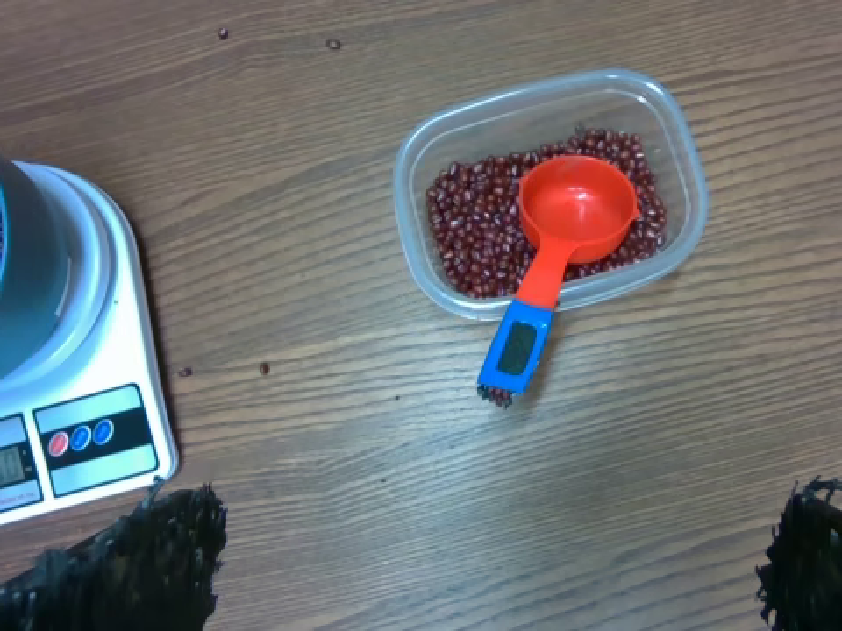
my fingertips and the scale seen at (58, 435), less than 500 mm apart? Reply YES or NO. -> YES
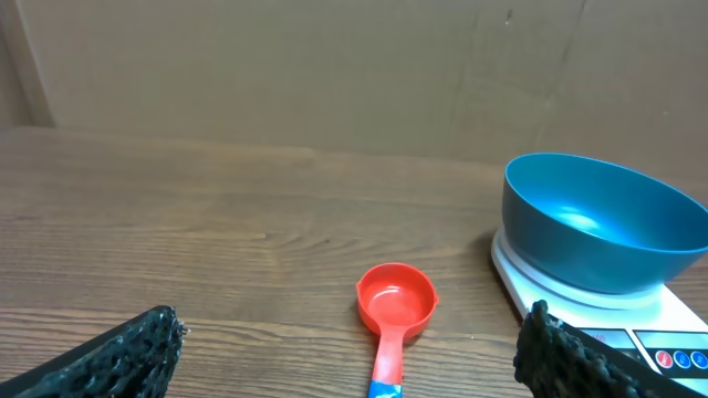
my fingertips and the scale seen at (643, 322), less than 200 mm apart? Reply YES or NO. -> NO
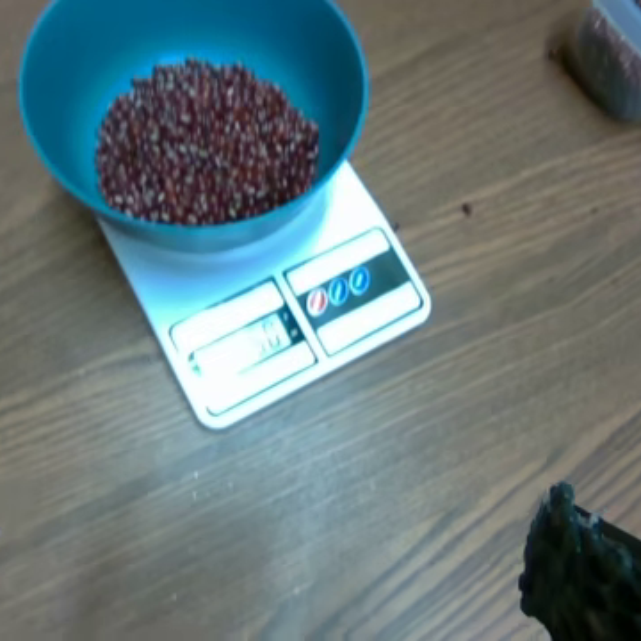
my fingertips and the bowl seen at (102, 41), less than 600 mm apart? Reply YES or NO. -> YES
